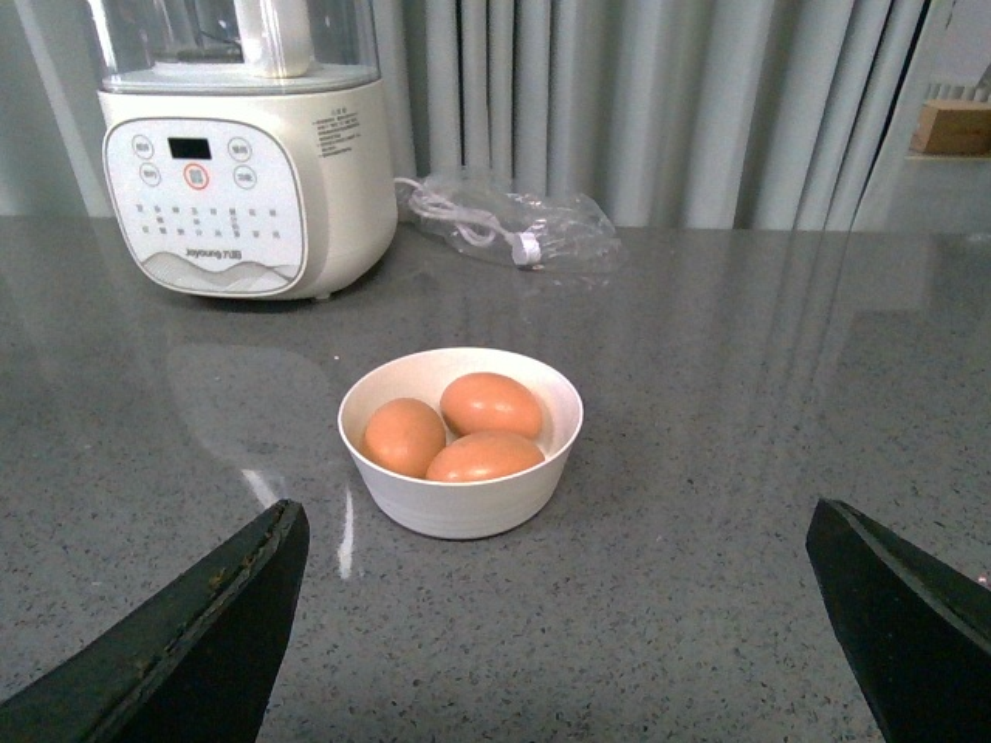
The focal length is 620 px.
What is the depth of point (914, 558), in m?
0.082
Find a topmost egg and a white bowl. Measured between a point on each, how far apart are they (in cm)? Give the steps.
Topmost egg: at (483, 401), depth ~ 32.7 cm
White bowl: at (493, 506), depth ~ 27.0 cm
Difference in the image plane ~ 4.4 cm
Depth difference = 32.7 - 27.0 = 5.7 cm
Distance = sqrt(difference in the image plane**2 + depth difference**2) = sqrt(4.4**2 + 5.7**2) = 7.2 cm
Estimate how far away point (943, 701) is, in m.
0.075
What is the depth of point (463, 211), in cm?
65.9
